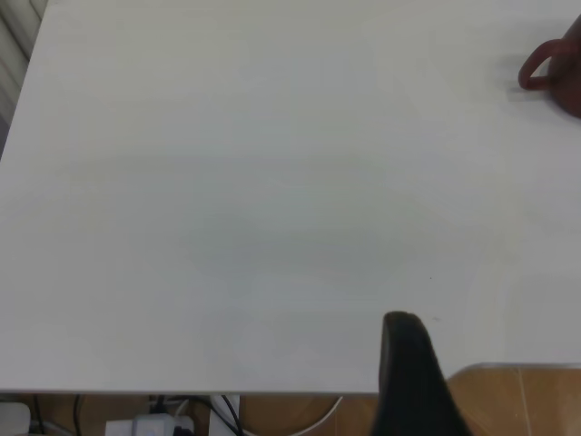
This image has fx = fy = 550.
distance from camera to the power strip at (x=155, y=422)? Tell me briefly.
The camera is 1.295 m from the power strip at (x=155, y=422).
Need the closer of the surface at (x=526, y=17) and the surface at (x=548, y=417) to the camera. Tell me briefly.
I'd say the surface at (x=526, y=17).
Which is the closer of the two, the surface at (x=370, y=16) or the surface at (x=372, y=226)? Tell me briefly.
That's the surface at (x=372, y=226).
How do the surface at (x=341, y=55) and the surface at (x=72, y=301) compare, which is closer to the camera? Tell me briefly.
The surface at (x=72, y=301) is in front.
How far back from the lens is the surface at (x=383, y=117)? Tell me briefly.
About 0.557 m.
